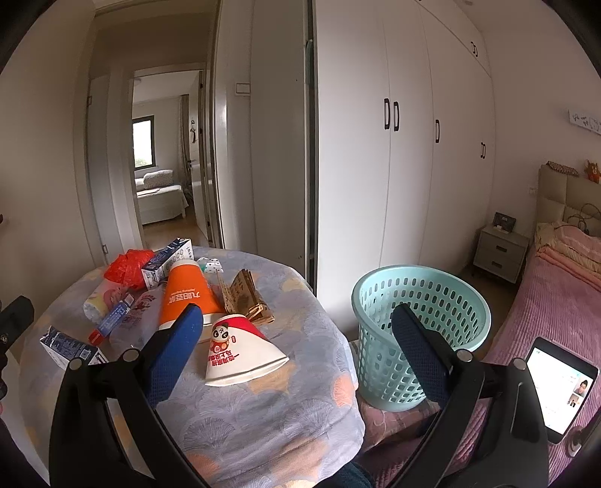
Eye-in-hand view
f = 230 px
Which has the lower depth value, the flattened panda cup @ (240, 351) or pixel (426, 78)? -> Of pixel (426, 78) and the flattened panda cup @ (240, 351), the one nearer the lens is the flattened panda cup @ (240, 351).
Please tell me the depth of pixel (290, 119) as seen from the camera. -> Pixel (290, 119) lies at roughly 710 millimetres from the camera.
I want to know how far pixel (441, 89) is from the camera. -> The camera is separated from pixel (441, 89) by 871 millimetres.
